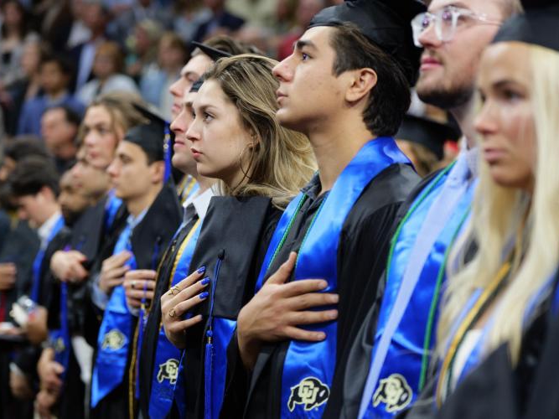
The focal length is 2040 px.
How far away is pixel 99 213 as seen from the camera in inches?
466

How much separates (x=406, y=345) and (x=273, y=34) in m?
16.5

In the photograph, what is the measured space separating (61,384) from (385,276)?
20.8 ft

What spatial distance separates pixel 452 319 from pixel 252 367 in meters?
2.41

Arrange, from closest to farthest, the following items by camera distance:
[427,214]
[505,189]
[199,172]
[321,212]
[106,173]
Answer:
1. [505,189]
2. [427,214]
3. [321,212]
4. [199,172]
5. [106,173]

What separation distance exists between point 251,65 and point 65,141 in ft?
29.6

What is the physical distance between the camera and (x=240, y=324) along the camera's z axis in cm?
671

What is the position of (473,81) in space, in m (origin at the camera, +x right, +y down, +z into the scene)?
(0.53, -0.35, 5.59)

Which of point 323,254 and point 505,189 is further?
point 323,254

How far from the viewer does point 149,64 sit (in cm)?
2195

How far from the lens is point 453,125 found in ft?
37.1

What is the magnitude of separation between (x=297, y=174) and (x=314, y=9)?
37.3 ft

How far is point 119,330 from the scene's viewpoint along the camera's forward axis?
390 inches

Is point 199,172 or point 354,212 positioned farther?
point 199,172

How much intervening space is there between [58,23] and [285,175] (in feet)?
55.9

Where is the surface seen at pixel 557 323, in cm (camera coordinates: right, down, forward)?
(48, 20, 356)

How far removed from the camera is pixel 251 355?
6.80 metres

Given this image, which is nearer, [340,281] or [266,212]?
[340,281]

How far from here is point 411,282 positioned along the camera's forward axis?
17.3 ft

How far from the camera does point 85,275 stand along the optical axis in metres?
11.3

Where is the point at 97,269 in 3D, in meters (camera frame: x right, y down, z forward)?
(-0.99, 0.33, 11.08)

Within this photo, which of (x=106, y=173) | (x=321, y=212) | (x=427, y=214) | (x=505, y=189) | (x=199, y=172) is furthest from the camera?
(x=106, y=173)

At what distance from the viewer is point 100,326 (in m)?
11.1
